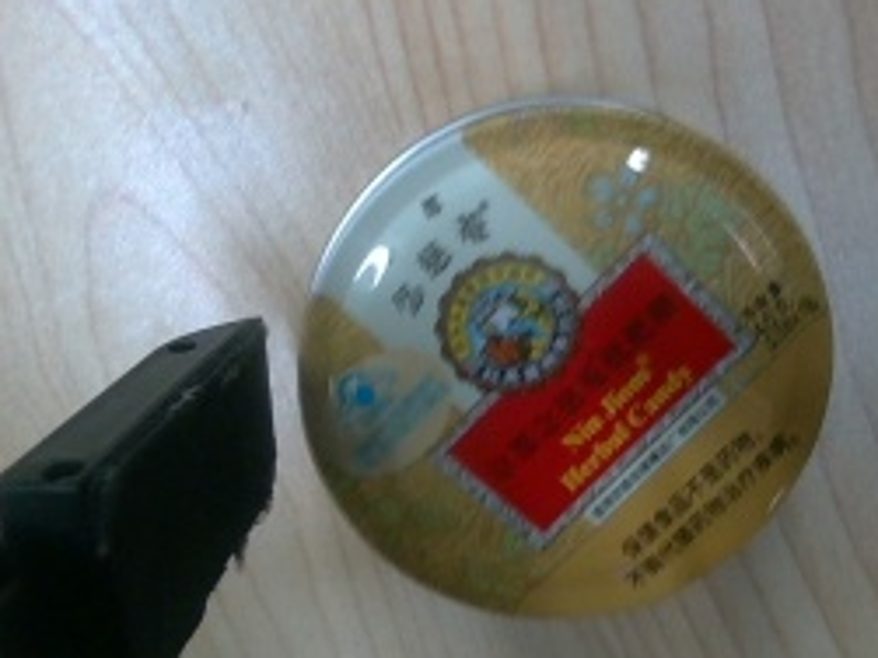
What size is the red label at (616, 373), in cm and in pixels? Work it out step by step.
Physical size ~ 3.6 cm
Opposite edges: (492, 492), (692, 301)
Size in the image = sqrt((692 - 492)**2 + (492 - 301)**2) = 277 px
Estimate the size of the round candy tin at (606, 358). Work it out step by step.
Physical size ~ 6.8 cm
Opposite edges: (302, 358), (830, 358)
Size in the image = 830 - 302 = 528 px
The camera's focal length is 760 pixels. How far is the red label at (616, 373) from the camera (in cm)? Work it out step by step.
Depth = focal length * physical size / size in the image = 760 * 3.6 / 277 = 9.9 cm
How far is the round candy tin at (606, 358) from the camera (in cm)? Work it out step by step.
Depth = focal length * physical size / size in the image = 760 * 6.8 / 528 = 9.8 cm
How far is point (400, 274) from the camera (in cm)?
9.2
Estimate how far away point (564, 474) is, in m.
0.101
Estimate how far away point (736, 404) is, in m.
0.100
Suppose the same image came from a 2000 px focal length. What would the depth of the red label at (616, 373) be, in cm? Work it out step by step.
Depth = focal length * physical size / size in the image = 2000 * 3.6 / 277 = 26.0 cm
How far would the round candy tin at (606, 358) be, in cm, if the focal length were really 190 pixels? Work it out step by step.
Depth = focal length * physical size / size in the image = 190 * 6.8 / 528 = 2.4 cm
